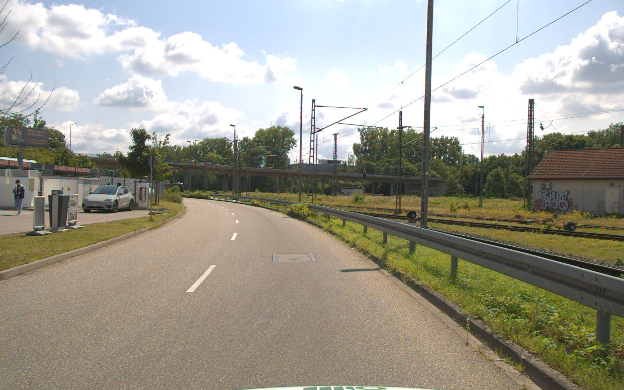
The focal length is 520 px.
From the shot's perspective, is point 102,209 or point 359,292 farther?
point 102,209

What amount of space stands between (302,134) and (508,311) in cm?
4081

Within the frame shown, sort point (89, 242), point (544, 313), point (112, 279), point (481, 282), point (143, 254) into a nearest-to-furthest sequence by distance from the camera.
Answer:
point (544, 313), point (481, 282), point (112, 279), point (143, 254), point (89, 242)

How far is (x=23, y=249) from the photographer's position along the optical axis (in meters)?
12.3

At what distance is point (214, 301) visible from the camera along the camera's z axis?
294 inches

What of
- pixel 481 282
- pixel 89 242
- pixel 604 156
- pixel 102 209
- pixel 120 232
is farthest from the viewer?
pixel 604 156

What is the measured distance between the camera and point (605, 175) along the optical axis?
160 ft

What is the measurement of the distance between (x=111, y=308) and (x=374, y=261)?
6391 millimetres

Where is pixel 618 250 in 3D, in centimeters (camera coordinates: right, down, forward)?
(961, 177, 1669)

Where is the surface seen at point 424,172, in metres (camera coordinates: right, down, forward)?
(3.48, -0.59, 16.92)

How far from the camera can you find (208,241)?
16795 mm

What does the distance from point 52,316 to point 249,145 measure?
60.6 m

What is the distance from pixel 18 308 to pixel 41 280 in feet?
8.32

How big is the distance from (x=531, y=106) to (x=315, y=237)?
165 ft

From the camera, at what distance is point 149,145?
4031 centimetres

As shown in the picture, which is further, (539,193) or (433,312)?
(539,193)

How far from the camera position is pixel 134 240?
56.5ft

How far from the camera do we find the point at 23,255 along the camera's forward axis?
37.5 ft

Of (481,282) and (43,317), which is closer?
(43,317)

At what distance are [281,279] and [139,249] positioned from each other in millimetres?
6543

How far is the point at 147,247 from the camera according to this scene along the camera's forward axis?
15.0 meters

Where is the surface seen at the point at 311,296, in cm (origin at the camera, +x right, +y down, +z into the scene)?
(-8, 148, 781)

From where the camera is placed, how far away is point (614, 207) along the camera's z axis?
48.5m
